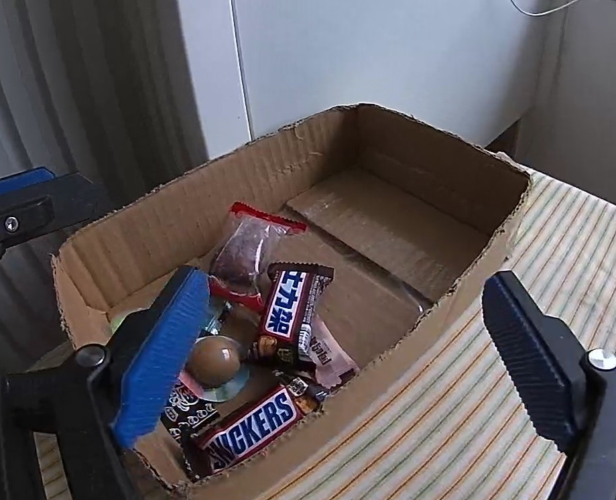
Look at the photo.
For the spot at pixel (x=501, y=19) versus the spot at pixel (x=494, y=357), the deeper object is the spot at pixel (x=501, y=19).
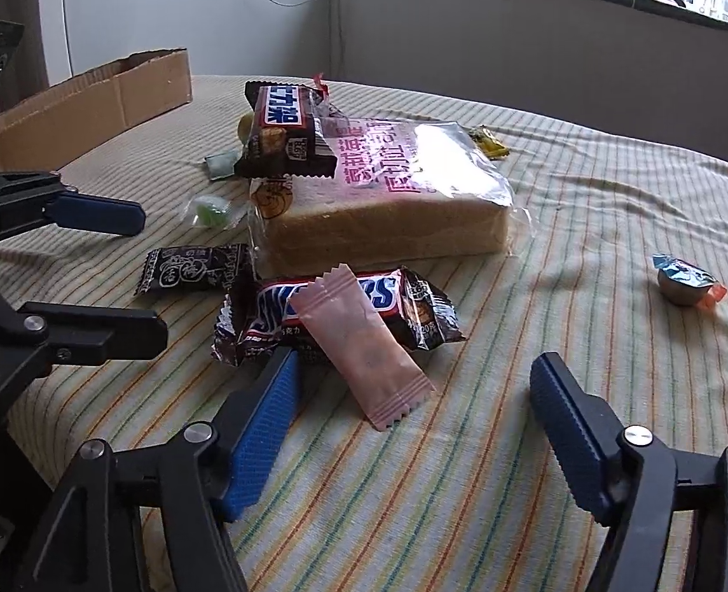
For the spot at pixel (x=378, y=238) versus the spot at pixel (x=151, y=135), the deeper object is the spot at pixel (x=151, y=135).
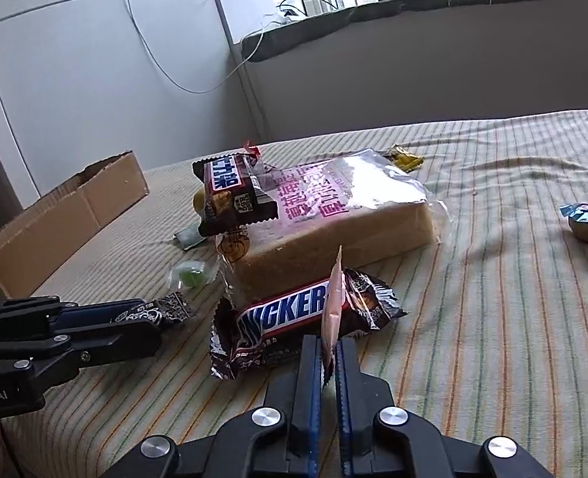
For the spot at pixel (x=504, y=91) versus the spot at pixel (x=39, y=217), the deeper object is the spot at pixel (x=504, y=91).
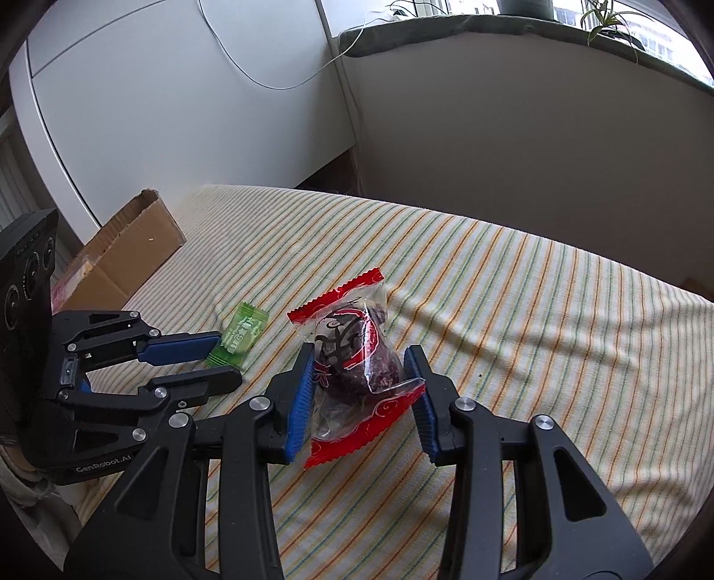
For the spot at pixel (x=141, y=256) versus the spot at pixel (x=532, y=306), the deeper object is the spot at pixel (x=141, y=256).
